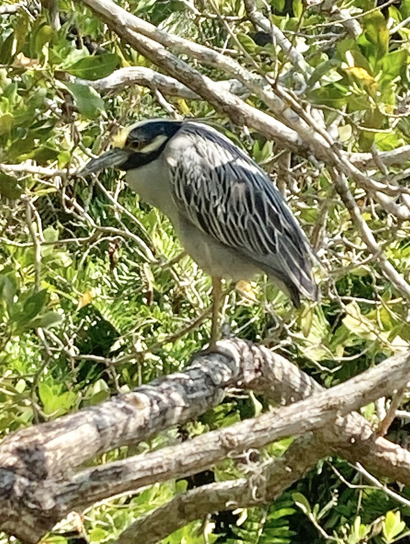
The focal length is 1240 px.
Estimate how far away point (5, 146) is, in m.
1.641
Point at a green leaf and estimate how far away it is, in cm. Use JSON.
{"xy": [94, 66], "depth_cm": 164.9}
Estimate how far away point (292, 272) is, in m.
2.031
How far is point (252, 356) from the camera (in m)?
2.015
